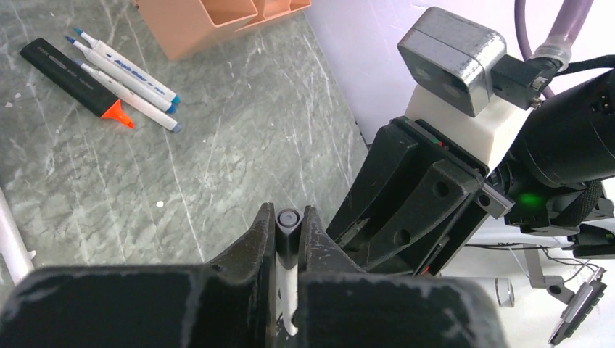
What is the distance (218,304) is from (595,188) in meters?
0.28

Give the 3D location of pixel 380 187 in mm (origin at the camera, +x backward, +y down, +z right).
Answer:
(-175, 6, 41)

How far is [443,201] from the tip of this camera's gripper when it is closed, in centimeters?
7.2

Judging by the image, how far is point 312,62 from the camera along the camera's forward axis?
0.62 meters

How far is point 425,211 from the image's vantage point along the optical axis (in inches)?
6.17

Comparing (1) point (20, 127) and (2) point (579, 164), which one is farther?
(1) point (20, 127)

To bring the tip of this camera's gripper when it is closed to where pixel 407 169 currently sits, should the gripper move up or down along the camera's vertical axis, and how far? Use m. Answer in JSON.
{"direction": "up", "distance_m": 0.021}

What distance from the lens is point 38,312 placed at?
31 millimetres

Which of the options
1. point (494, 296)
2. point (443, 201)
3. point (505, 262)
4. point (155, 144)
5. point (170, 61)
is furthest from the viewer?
point (505, 262)

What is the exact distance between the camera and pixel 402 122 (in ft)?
0.57

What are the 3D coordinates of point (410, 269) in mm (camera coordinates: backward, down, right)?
(-188, 56, 63)

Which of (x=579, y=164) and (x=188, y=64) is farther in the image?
(x=188, y=64)

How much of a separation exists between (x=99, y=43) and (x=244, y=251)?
12.46 inches

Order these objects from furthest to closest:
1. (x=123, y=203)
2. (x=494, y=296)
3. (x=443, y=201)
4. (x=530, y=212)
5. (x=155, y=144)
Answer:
(x=494, y=296)
(x=155, y=144)
(x=123, y=203)
(x=530, y=212)
(x=443, y=201)

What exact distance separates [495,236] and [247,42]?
1.568 ft

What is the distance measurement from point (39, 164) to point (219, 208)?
18.0 centimetres

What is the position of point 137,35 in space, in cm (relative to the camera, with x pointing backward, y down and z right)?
(-34.4, -15.6, -18.8)

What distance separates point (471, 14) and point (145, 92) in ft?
1.82

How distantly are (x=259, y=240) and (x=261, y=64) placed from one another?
0.45 metres

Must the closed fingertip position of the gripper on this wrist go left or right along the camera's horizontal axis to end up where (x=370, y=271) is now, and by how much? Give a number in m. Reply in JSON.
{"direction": "right", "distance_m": 0.042}

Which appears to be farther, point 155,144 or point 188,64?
point 188,64

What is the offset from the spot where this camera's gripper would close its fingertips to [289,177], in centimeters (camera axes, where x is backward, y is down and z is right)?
(-35.3, -1.4, -2.1)

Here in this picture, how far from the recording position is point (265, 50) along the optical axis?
514 millimetres

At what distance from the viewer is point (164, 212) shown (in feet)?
1.09

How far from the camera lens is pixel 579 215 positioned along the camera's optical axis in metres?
0.23

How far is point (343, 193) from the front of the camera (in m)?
0.62

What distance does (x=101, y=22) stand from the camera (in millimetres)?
316
